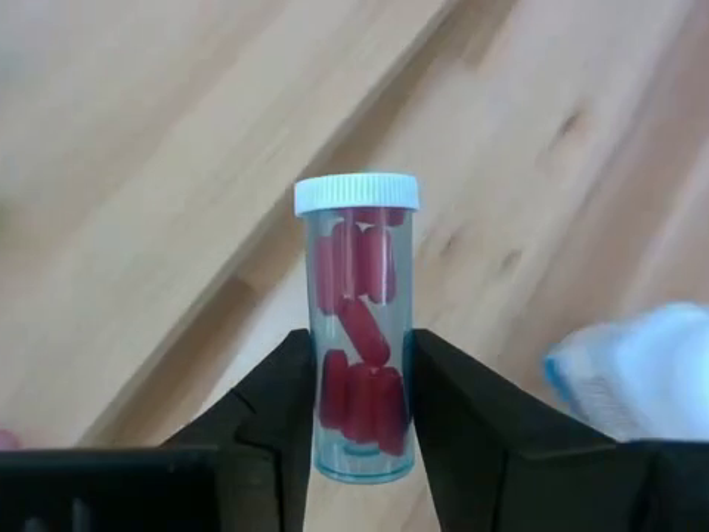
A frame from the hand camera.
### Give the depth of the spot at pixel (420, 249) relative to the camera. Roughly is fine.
22 cm, roughly.

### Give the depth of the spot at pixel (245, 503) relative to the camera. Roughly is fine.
5 cm, roughly.

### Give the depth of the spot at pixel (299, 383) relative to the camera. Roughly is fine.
8 cm, roughly.

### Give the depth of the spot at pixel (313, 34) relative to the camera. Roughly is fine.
20 cm, roughly.

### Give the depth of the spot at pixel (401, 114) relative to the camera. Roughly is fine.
24 cm, roughly.

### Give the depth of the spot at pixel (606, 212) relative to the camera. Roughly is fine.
23 cm, roughly.

